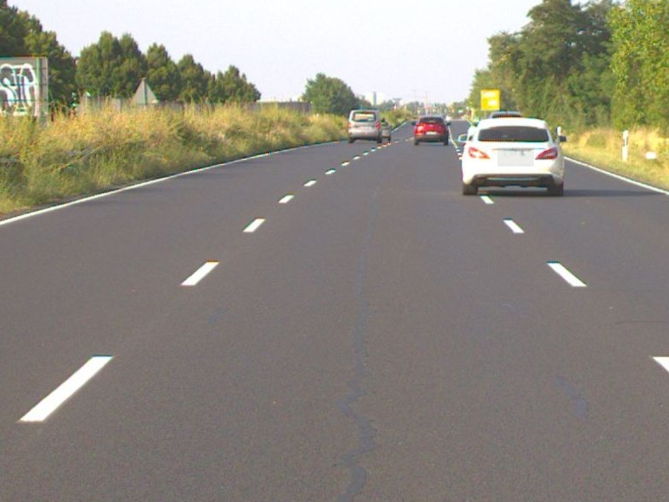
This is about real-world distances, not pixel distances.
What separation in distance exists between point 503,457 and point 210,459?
1.33 m

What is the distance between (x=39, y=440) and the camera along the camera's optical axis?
46.6 feet

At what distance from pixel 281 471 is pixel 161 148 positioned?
193ft

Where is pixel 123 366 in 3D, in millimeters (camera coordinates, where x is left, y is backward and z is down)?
(1291, -18272, 699)

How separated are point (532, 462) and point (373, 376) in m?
4.39

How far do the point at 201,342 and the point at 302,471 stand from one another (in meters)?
6.88

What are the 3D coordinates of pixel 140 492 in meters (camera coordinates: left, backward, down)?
(0.79, -12.17, 0.98)

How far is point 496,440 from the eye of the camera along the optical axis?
563 inches

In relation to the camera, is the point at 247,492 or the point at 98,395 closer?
the point at 247,492

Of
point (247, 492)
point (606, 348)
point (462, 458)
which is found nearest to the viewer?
point (247, 492)

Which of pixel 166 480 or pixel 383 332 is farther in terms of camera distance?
pixel 383 332

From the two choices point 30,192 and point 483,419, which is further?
point 30,192

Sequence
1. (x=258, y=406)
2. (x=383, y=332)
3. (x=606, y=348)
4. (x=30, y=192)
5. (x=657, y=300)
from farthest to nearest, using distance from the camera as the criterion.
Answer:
(x=30, y=192) > (x=657, y=300) > (x=383, y=332) > (x=606, y=348) > (x=258, y=406)

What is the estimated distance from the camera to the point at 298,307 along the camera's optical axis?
23.7 metres

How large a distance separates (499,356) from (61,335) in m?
3.40

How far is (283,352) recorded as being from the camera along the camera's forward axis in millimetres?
19168

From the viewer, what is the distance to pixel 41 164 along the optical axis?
162 ft

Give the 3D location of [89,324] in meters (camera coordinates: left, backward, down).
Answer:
(1.77, -21.54, 0.53)

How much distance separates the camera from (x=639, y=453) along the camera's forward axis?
13658mm

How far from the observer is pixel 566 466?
13.1 meters

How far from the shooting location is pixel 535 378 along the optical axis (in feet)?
57.3

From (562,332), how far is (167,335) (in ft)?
9.11

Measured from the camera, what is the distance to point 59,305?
23939 millimetres
